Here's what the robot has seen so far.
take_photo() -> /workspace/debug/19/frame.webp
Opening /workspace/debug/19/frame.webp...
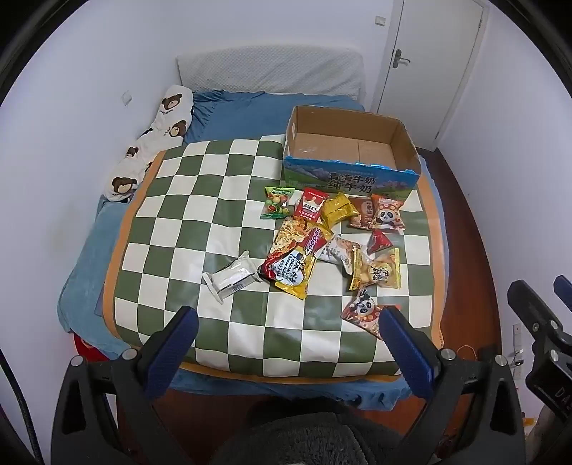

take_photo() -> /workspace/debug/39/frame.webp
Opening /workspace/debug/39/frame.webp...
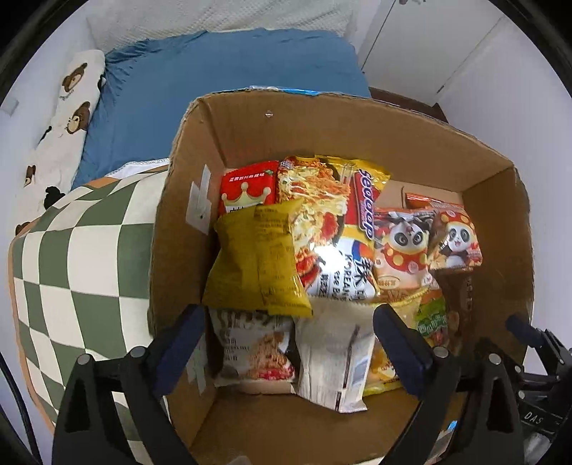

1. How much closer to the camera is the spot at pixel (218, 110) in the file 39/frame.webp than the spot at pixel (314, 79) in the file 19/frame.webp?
47.7 inches.
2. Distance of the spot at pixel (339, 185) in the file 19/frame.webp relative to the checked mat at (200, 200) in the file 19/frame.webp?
About 12.9 inches.
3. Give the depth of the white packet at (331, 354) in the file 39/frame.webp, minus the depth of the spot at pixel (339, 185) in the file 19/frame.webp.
-13.9 inches.
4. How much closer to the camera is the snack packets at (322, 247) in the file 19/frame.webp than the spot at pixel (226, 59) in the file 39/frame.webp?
7.4 inches.
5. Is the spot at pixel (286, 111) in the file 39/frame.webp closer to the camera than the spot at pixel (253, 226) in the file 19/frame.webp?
Yes.
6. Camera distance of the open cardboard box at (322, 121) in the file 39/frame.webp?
About 5.6 inches.
